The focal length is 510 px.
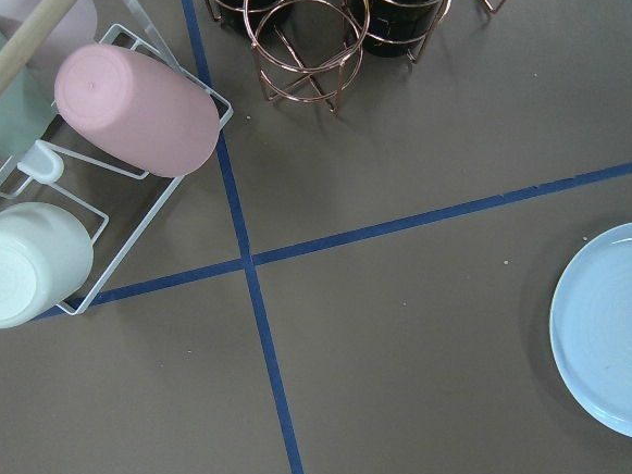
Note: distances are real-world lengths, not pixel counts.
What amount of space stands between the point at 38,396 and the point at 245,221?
0.230 m

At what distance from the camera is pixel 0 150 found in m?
0.282

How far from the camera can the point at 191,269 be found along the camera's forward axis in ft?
1.445

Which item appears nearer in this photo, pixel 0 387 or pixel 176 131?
pixel 176 131

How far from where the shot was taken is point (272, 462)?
43.0 cm

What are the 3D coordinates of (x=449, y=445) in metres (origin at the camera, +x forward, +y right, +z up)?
(0.433, 0.114, -0.178)

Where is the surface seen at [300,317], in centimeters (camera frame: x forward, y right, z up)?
(43.9, -1.3, -7.0)

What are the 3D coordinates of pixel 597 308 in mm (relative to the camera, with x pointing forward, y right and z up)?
(442, 245, -62)

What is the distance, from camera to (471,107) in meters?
0.456

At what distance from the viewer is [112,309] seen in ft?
1.432

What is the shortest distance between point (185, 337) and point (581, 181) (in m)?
0.376

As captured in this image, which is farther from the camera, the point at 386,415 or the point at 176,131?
the point at 386,415

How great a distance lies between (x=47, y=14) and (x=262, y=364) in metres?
0.300

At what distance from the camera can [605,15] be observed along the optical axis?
1.525ft

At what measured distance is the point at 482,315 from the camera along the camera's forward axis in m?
0.442

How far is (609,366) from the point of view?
0.439 meters

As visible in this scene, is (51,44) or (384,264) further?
(384,264)

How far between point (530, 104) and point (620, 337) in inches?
8.64

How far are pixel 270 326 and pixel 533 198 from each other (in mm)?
259

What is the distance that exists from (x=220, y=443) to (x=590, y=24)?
500 mm

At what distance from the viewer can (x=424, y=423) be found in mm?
434
